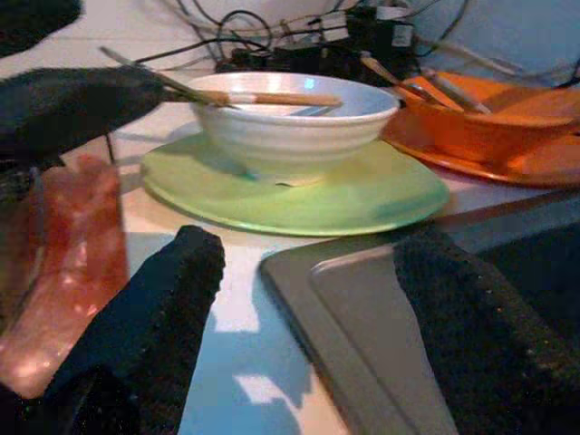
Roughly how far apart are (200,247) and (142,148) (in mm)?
301

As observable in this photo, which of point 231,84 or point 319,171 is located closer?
point 319,171

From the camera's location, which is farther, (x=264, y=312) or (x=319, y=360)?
(x=264, y=312)

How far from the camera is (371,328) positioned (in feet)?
0.539

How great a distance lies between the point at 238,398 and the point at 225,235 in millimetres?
106

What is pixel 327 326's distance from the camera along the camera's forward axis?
0.162 m

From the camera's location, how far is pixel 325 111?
323 millimetres

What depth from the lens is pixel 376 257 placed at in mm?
211

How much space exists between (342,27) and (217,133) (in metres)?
0.523

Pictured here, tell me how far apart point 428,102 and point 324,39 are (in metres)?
0.409

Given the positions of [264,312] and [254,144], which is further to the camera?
[254,144]

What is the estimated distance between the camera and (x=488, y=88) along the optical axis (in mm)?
417

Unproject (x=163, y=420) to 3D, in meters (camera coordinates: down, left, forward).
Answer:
(0.037, 0.022, 0.064)

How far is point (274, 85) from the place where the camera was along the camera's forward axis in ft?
1.091

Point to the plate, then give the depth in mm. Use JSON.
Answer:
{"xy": [362, 194], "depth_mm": 265}

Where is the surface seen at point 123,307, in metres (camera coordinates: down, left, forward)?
(0.017, 0.030, 0.065)

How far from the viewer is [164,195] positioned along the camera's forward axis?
0.242m

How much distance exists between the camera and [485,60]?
1.762ft
